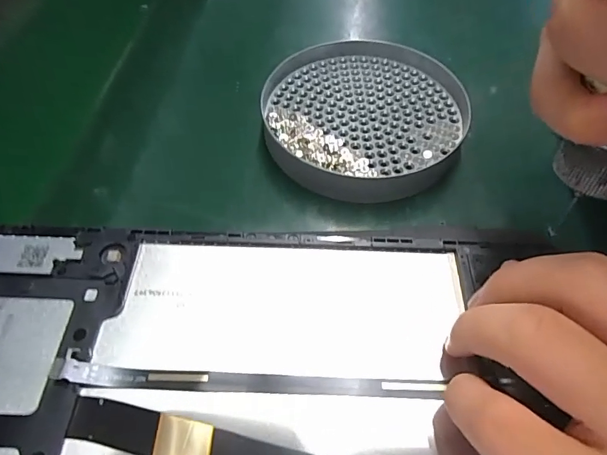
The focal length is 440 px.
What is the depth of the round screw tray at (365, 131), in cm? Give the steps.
Endpoints: (262, 121), (471, 121)
Physical size ~ 11.8 cm
Apparent size = 471 - 262 = 209 px
Distance = focal length * physical size / apparent size = 440 * 11.8 / 209 = 24.8 cm
